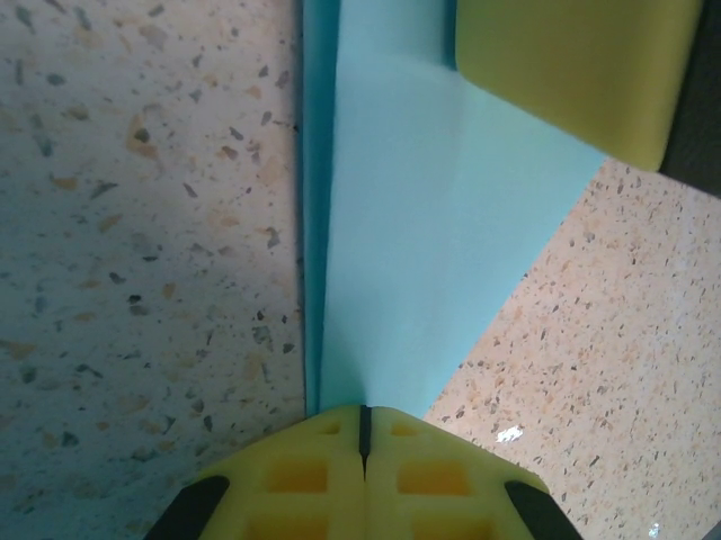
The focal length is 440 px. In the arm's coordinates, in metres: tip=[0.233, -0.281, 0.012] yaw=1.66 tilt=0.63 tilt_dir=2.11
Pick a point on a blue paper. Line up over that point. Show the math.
Blue paper: at (454, 186)
Where the gripper would land: (358, 423)
Gap right in the picture ≈ 0.023 m
Gap up in the picture ≈ 0.050 m
Picture right, in the arm's axes = (cos(yaw), sin(yaw)) = (cos(1.66), sin(1.66)) = (-0.089, 0.996)
Picture up, in the arm's axes = (-sin(yaw), cos(yaw)) = (-0.996, -0.089)
Move = gap right × picture right + gap up × picture up = 0.023 × (-0.089, 0.996) + 0.050 × (-0.996, -0.089) = (-0.052, 0.018) m
Goal = tip + move = (0.233, -0.281) + (-0.052, 0.018) = (0.181, -0.263) m
Length of the move = √((-0.052)² + 0.018²) = 0.055 m
Lined up already (within 0.02 m)? 0.055 ≥ 0.02, so no
